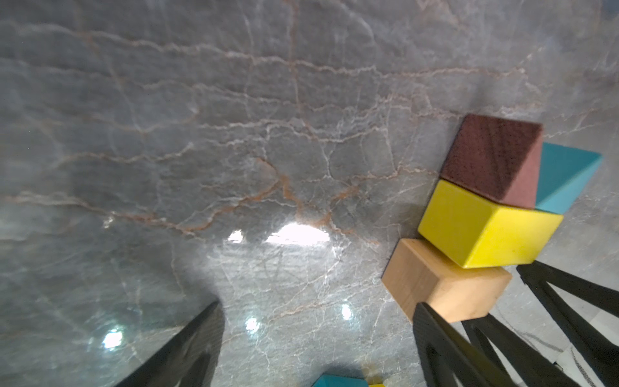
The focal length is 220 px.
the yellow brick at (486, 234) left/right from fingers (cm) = 6.7 to the right
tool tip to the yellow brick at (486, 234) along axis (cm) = 0.6
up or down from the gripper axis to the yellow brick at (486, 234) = up
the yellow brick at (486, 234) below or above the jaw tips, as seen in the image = above
